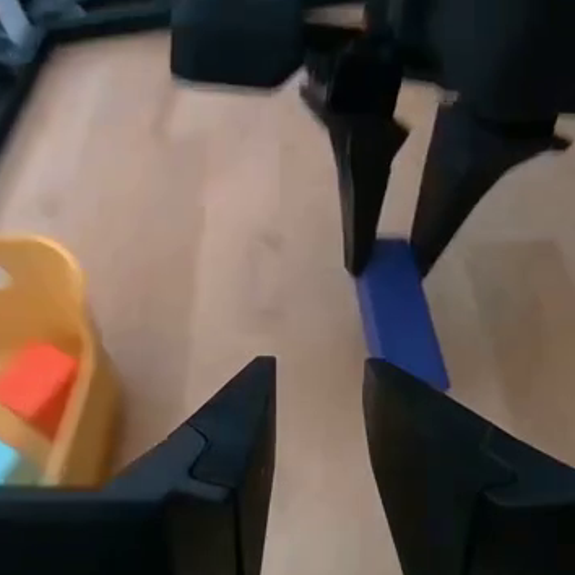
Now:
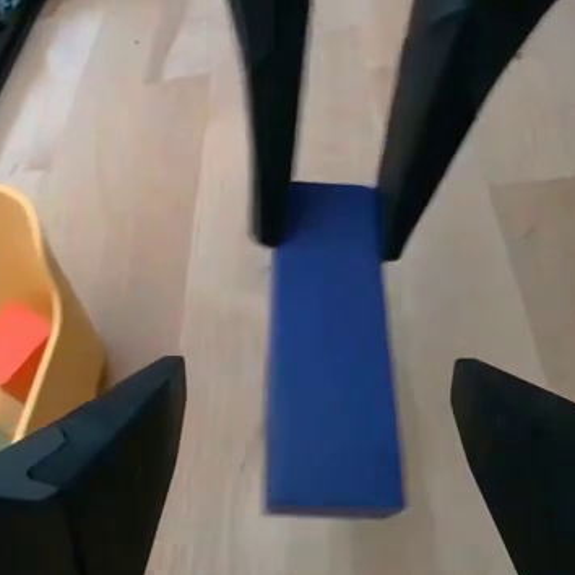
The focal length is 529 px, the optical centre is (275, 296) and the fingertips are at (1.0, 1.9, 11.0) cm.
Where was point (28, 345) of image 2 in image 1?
[55, 381]
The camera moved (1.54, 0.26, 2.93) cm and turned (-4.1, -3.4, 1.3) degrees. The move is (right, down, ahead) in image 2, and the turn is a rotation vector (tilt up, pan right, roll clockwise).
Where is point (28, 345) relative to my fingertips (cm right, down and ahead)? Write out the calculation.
In image 1: (55, 381)
Lens distortion: small
With the camera's turn undone = (55, 381) rotated by (4.1, 3.4, -1.3) degrees = (94, 346)
Shift in x = 94 - 28 = 66 px
Pixels from centre = 94 - 275 = -181 px
Depth = (focal length * move right - pixels from centre * move ahead) / shift = (529 * 1.54 - (-181) * 2.93) / 66 = (814.66 - (-530.33)) / 66 = 1344.99 / 66 = 20.4 cm
Right of the camera = (x - centre x) * depth / focal length = (28 - 275) * 20.4 / 529 = -9.5 cm
Down from the camera = (y - centre y) * depth / focal length = (345 - 296) * 20.4 / 529 = 1.9 cm
Offset = (right, down, depth) - fingertips = (-9.5, 1.9, 20.4) - (1.0, 1.9, 11.0) = (-10.5, 0.0, 9.4) cm
Would the fingertips close on that exact spot? no
